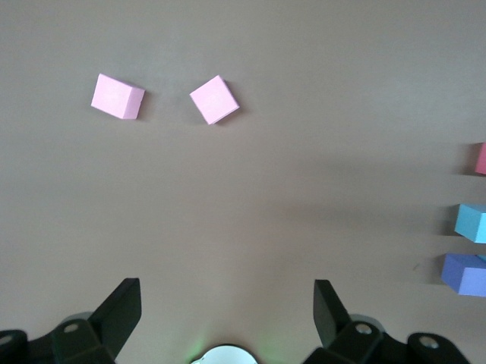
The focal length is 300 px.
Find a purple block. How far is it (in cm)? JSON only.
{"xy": [465, 271], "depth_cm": 56.2}
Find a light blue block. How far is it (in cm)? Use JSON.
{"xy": [471, 216], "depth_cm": 55.7}
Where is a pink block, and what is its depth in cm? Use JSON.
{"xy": [115, 98], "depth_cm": 52.7}
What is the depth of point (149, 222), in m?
0.643
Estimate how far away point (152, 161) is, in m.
0.611
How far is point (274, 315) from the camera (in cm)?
67.7
